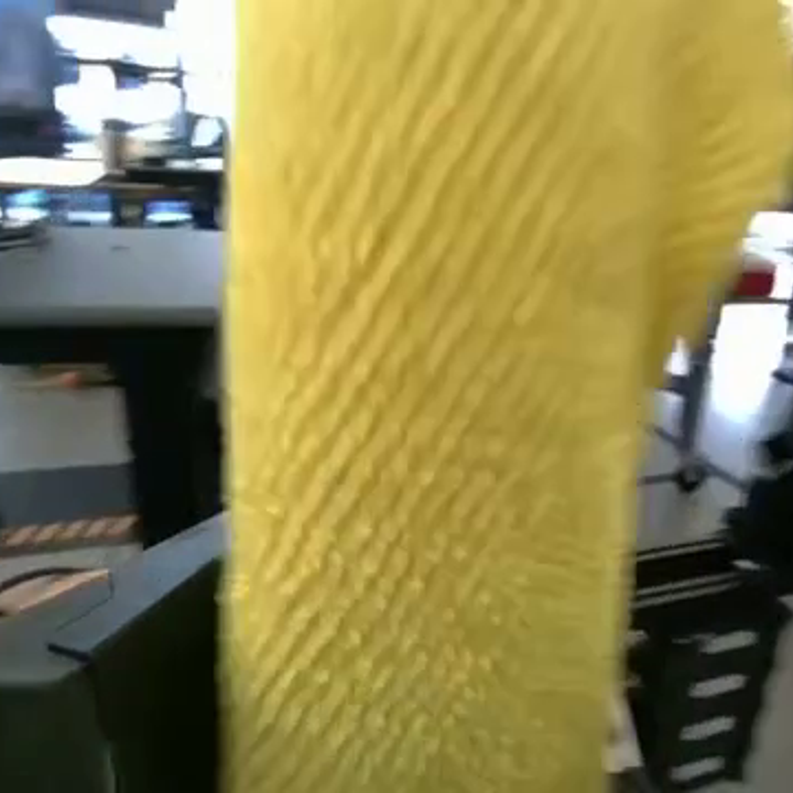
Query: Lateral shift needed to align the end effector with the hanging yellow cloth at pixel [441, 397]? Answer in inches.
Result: Left by 0.6 in.
